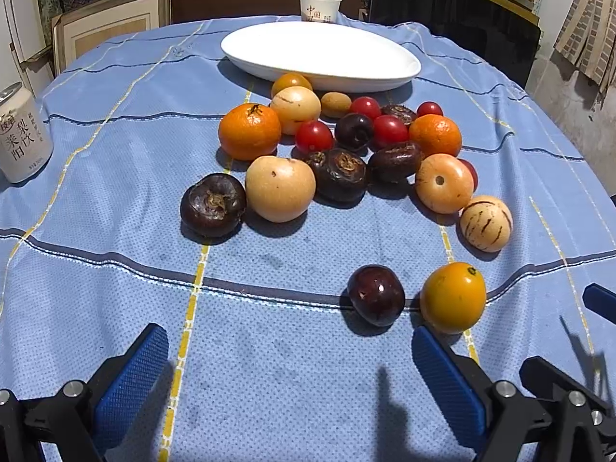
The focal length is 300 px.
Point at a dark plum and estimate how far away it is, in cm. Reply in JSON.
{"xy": [376, 294], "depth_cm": 13.3}
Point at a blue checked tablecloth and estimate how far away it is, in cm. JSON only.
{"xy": [52, 312], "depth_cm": 13.6}
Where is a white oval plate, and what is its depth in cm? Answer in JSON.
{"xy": [322, 47], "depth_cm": 37.5}
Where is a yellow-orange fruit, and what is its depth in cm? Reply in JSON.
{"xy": [452, 297], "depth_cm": 12.6}
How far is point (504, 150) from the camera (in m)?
0.24
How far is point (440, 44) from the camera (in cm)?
49.6
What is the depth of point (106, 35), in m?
0.90
